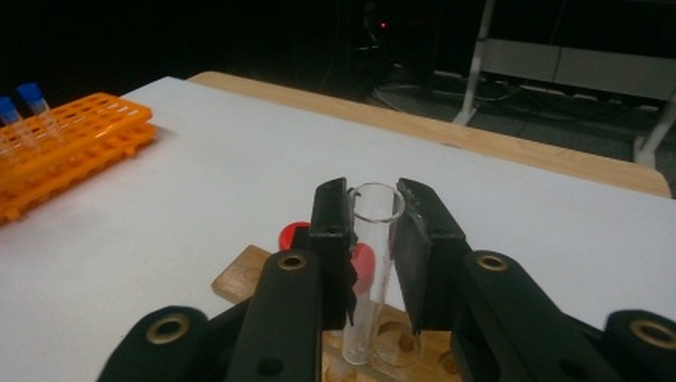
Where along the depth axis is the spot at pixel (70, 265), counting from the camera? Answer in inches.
12.5 in
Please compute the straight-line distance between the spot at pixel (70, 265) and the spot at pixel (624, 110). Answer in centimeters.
230.6 cm
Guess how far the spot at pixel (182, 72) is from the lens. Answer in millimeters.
1457 mm
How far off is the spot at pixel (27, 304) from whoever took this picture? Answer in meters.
0.286 m
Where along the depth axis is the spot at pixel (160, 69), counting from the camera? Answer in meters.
1.357 m
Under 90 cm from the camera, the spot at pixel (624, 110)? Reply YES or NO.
NO
